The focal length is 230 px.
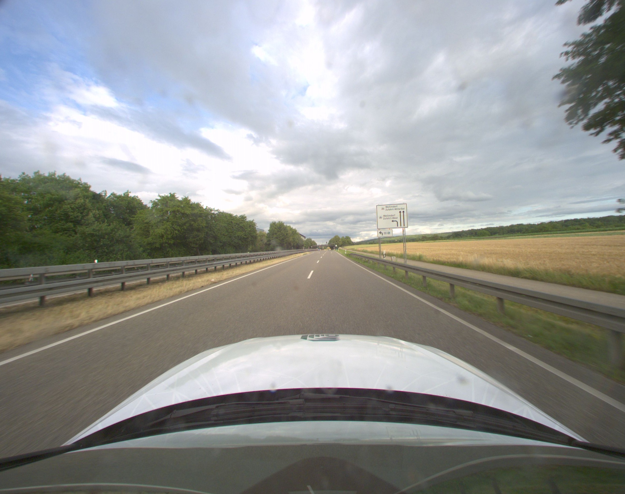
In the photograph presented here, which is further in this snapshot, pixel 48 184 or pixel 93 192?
pixel 93 192

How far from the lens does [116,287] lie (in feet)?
32.2

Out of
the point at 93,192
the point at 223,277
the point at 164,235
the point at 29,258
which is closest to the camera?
the point at 223,277

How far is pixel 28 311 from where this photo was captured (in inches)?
248

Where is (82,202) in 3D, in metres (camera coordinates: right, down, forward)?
(-30.23, -5.51, 30.17)

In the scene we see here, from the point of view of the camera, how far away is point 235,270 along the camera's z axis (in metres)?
16.6

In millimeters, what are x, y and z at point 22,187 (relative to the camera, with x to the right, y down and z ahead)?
(-39049, -7597, 30993)

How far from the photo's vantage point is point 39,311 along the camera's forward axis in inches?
248

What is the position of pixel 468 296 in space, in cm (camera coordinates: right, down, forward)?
(475, 159, 734)

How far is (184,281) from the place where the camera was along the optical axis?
11767 millimetres

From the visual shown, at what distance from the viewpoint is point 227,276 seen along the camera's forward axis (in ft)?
40.4

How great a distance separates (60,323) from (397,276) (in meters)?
11.4

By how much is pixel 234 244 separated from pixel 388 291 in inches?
1888

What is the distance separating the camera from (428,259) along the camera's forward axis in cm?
2949

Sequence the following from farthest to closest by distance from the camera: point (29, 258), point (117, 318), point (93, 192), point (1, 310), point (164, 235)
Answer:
point (93, 192), point (164, 235), point (29, 258), point (1, 310), point (117, 318)

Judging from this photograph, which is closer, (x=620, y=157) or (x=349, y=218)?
(x=620, y=157)

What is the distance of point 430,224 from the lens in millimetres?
18527

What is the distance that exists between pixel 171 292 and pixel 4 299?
343cm

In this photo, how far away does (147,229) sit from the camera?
102ft

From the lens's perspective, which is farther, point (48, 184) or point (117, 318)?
point (48, 184)

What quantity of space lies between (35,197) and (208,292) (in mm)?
39707

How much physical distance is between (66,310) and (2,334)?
2.20 m

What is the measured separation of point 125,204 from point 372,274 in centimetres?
4706
